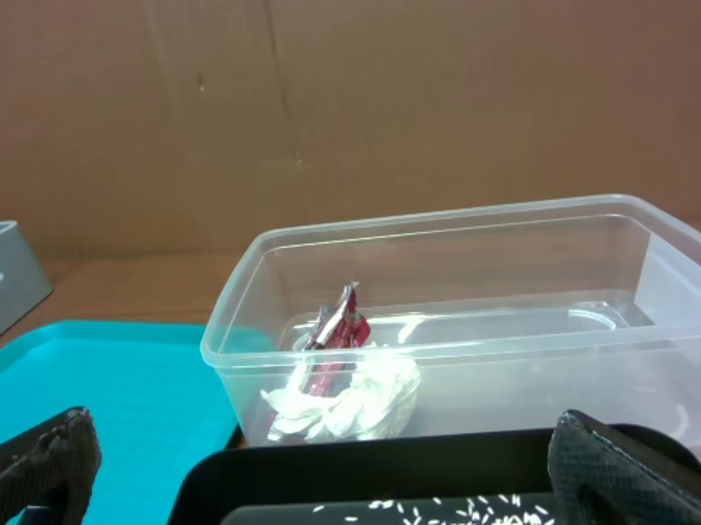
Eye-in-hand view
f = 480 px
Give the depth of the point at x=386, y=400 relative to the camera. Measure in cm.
Roughly 27.2 centimetres
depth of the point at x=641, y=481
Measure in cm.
Roughly 7.2 centimetres
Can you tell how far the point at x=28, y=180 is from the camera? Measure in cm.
Roughly 66.1 centimetres
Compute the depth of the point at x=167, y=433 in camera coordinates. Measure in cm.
Roughly 35.6 centimetres
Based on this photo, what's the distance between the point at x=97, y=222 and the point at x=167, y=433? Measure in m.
Roughly 0.443 metres
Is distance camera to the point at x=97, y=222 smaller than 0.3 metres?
No
